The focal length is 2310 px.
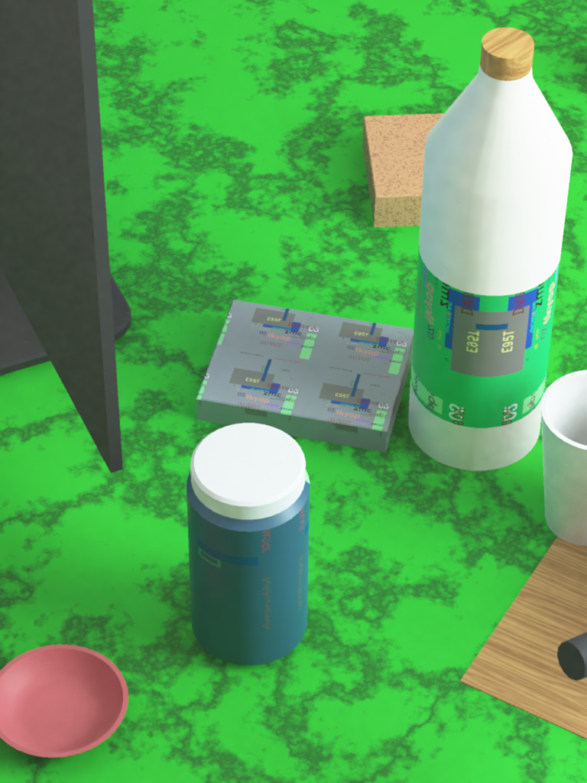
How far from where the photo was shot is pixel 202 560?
134.0cm

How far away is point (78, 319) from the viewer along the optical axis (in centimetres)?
136.8

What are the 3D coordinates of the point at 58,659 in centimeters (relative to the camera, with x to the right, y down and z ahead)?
(-14.1, 16.1, 138.5)

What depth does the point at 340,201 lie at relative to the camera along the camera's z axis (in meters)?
1.707

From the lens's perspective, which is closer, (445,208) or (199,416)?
(445,208)

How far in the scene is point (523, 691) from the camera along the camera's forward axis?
1.384 meters

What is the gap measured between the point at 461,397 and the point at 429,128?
32.1cm

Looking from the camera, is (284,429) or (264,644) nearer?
(264,644)

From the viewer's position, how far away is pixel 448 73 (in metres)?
1.819

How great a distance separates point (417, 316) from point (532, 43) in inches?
8.41

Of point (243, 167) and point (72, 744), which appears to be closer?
point (72, 744)

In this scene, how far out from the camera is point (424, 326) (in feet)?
4.773

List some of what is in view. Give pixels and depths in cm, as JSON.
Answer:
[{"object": "box", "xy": [307, 375], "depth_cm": 154.6}, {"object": "bowl", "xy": [60, 700], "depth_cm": 137.2}]

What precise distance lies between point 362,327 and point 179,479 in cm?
17.4

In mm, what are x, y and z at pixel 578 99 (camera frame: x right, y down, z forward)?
(221, -227, 1797)

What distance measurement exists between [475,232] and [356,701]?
28.8 centimetres

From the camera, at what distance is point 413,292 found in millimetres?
1637

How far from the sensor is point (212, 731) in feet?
4.469
